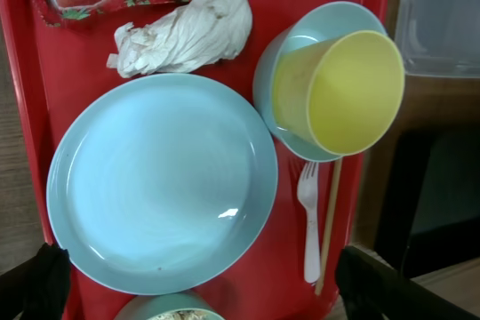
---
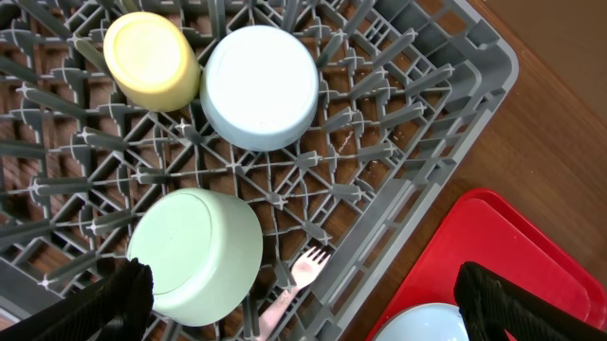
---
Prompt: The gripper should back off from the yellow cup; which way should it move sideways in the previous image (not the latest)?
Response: left

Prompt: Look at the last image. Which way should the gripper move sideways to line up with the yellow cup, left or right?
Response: left

